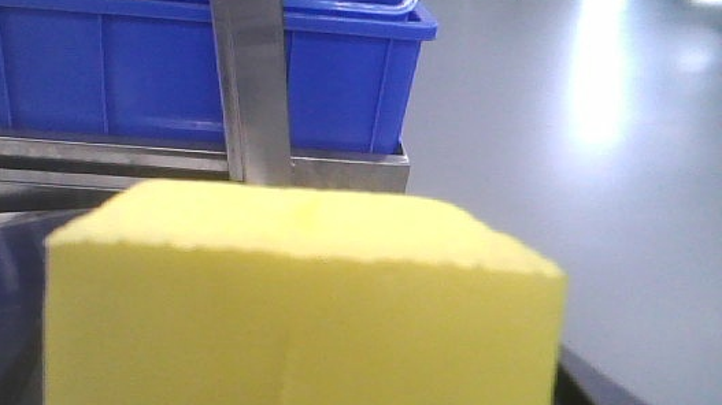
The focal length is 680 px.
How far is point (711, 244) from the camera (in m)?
1.759
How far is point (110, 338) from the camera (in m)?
0.073
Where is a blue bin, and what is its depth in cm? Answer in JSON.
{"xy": [74, 62], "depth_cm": 68.5}
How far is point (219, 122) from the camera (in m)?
0.718
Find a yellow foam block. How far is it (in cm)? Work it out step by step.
Pixel: (278, 363)
Edge pixels: (45, 359), (555, 359)
Size in the image = 555 - 45 = 510 px
True size ≈ 5.6 cm
Depth = focal length * true size / size in the image = 680 * 5.6 / 510 = 7.5 cm
